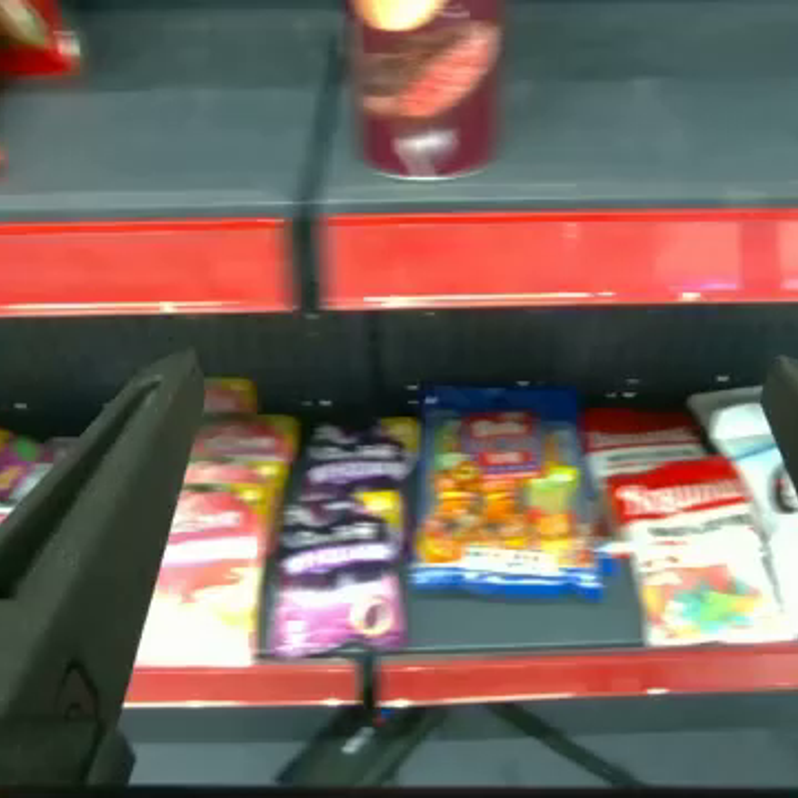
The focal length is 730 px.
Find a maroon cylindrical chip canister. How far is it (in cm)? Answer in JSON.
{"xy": [433, 89], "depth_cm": 29.9}
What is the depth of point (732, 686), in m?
0.631
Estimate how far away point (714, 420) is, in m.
0.707
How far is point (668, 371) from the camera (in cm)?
77.9
